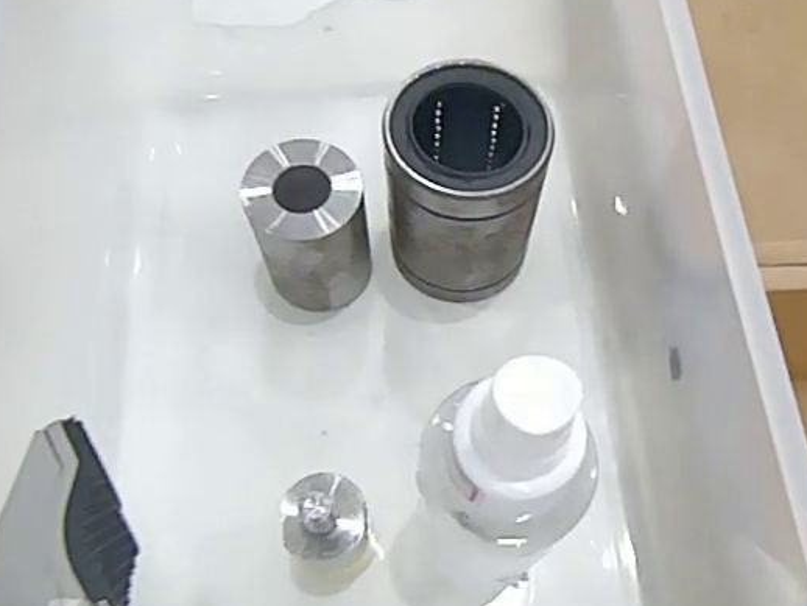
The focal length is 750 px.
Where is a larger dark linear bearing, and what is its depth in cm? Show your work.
Pixel: (469, 137)
Edge pixels: (468, 63), (468, 301)
Apparent span = 301 - 63 = 238 px
Real span ≈ 8.0 cm
Distance from the camera = focal length · real span / apparent span = 750 · 8.0 / 238 = 25.2 cm
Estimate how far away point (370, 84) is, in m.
0.306
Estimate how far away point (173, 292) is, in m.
0.271
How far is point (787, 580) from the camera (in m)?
0.164
